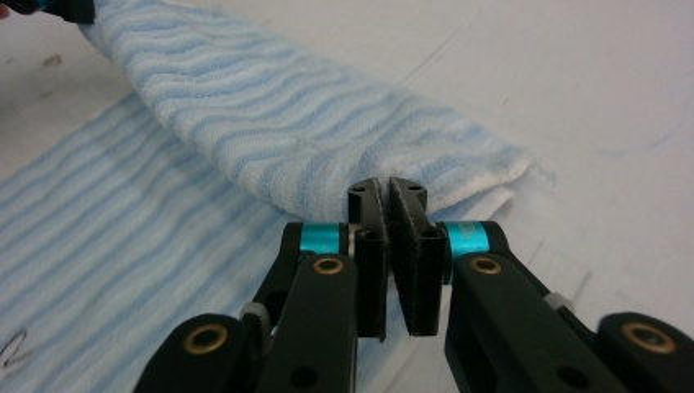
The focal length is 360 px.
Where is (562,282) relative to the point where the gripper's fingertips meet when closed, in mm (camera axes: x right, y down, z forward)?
(75, 27, 26)

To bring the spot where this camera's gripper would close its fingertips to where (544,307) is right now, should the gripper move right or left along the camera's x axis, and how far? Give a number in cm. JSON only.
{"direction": "right", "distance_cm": 2.4}

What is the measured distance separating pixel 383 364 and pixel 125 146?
0.675 feet

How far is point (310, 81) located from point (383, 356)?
159 millimetres

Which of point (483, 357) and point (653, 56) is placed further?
point (653, 56)

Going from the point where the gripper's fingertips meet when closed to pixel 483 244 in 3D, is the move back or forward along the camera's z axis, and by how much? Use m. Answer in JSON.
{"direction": "back", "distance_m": 0.033}

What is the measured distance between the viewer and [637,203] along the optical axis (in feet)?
0.497

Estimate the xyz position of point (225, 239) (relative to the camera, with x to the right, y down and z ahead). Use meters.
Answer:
(-0.059, 0.021, 0.173)

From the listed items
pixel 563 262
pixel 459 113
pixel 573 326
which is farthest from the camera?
pixel 459 113

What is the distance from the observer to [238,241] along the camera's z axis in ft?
0.564

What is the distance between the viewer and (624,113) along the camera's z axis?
0.180m

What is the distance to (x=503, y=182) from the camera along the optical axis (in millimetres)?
165

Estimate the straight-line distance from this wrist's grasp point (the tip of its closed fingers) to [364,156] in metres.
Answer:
0.059

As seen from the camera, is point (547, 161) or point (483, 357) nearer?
point (483, 357)

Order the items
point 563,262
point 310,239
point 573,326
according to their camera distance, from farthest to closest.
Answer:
point 563,262 → point 310,239 → point 573,326

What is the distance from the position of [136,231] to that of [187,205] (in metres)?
0.029

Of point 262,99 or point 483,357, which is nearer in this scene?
point 483,357

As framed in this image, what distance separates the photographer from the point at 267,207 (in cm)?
18.1

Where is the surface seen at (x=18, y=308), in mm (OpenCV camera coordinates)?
(-157, 54, 170)

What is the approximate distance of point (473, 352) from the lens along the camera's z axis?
6.6cm

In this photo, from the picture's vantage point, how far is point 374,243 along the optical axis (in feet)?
0.261

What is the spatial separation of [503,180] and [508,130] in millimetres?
38

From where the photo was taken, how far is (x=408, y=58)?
0.234m

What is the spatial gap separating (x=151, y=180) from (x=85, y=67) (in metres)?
0.170

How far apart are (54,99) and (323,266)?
315 millimetres

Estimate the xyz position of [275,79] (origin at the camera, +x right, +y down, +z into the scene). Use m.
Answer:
(-0.044, -0.072, 0.220)

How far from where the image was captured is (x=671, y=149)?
6.46 inches
